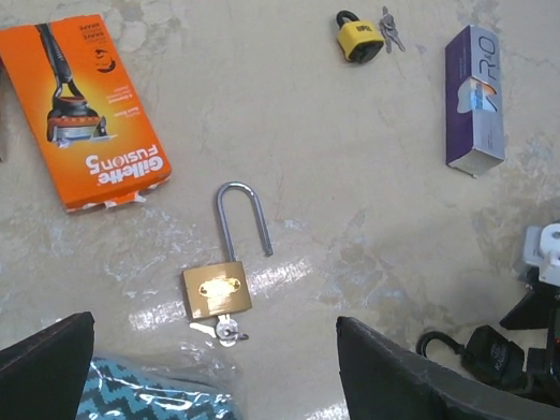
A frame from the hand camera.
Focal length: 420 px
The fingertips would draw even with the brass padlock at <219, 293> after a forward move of 143 millimeters.
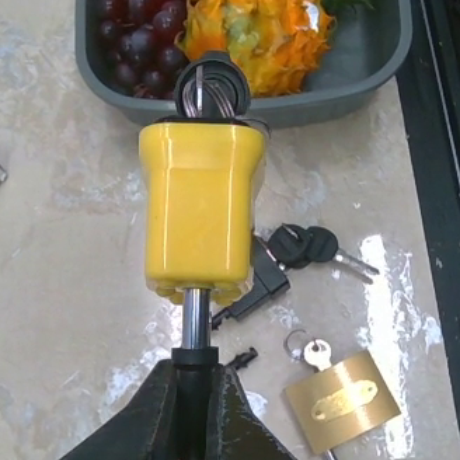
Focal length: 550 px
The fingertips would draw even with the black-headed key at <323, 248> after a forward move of 213 millimeters.
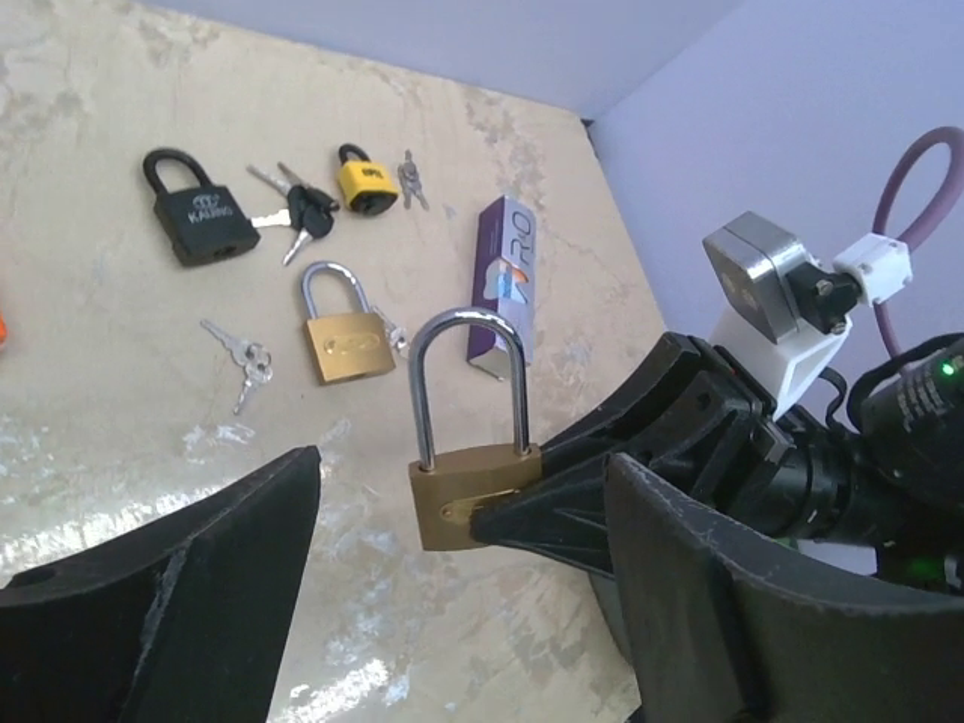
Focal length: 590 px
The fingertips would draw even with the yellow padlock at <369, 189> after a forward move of 376 millimeters.
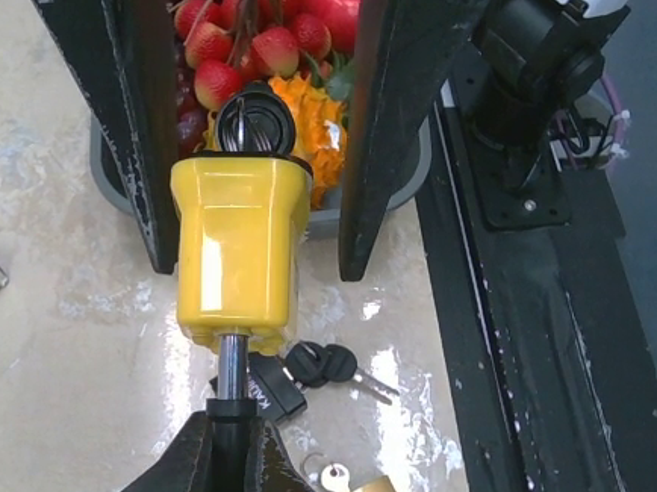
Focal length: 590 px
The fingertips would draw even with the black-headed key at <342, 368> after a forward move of 185 millimeters.
